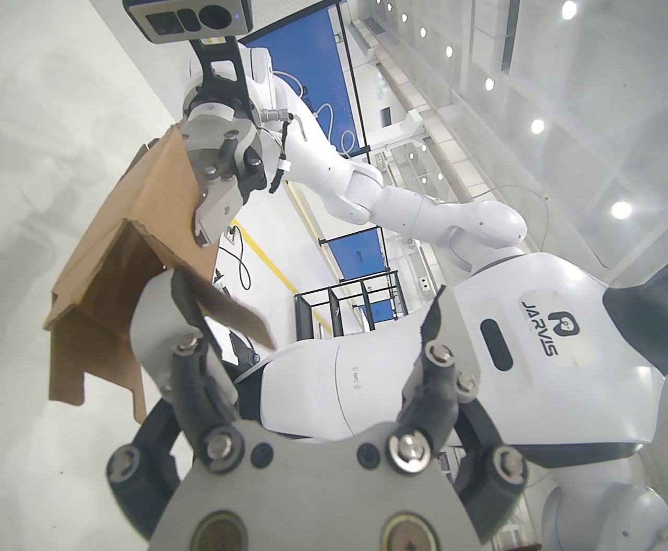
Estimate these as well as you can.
Which has more distance from the camera: the spot at pixel (486, 429) or the spot at pixel (268, 32)?
A: the spot at pixel (268, 32)
B: the spot at pixel (486, 429)
A: the spot at pixel (268, 32)
From the spot at pixel (355, 469), how far is the spot at pixel (556, 456)?
A: 3.5 inches
B: 16.0 inches
C: 34.3 inches
D: 7.4 inches
B: 16.0 inches
Which sits closer to the camera, the spot at pixel (355, 469) or the spot at pixel (556, 456), in this frame?
A: the spot at pixel (355, 469)
B: the spot at pixel (556, 456)
A: the spot at pixel (355, 469)
Report the depth difference of the spot at pixel (456, 172) with respect to the spot at pixel (251, 172).
A: 130.2 inches
B: 187.8 inches
B: 187.8 inches
What is the distance between the spot at pixel (456, 172) and the spot at pixel (490, 135), measured point to point?
A: 46.7 inches
B: 32.3 inches
C: 22.3 inches
D: 15.4 inches
B: 32.3 inches
What's the as-the-crow-flies distance from the spot at pixel (486, 429) to the spot at pixel (268, 32)?
A: 125.6 inches
B: 230.3 inches
A: 125.6 inches
Please report the distance between the lens and the spot at pixel (490, 135).
A: 170.3 inches
B: 79.1 inches
A: 170.3 inches
